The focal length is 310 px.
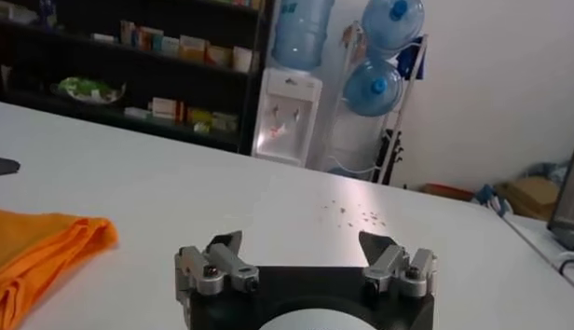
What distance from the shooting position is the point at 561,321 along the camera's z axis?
37.1 centimetres

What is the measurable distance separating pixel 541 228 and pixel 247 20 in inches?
65.16

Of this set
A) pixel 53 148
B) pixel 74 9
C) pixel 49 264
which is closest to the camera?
pixel 49 264

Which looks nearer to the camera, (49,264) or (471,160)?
(49,264)

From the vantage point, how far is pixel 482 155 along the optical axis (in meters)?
1.948

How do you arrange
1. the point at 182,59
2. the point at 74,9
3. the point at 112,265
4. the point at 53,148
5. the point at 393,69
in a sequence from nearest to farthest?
the point at 112,265 < the point at 53,148 < the point at 393,69 < the point at 182,59 < the point at 74,9

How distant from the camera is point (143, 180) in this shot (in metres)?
0.490

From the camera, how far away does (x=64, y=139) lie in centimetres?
57.3

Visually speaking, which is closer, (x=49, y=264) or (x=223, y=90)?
(x=49, y=264)

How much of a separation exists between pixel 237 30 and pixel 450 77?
1283mm

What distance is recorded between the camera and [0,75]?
5.369 ft

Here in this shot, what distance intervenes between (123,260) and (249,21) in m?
1.687

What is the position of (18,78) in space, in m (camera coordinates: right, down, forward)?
(-1.569, -0.502, 1.766)

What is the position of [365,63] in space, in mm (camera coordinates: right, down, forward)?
(398, -511, 1542)

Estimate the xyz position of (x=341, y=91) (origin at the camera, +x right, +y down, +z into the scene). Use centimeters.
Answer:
(28.0, -37.5, 156.7)

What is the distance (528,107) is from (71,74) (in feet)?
9.315

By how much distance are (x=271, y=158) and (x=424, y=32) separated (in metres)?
1.115

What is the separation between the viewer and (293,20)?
1.463 metres

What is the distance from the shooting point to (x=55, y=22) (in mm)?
1704

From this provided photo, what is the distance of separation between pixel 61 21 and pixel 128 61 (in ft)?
1.454

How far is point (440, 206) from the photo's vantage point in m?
0.615

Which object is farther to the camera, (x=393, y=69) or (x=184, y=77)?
(x=184, y=77)

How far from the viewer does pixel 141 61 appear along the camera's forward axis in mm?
1862
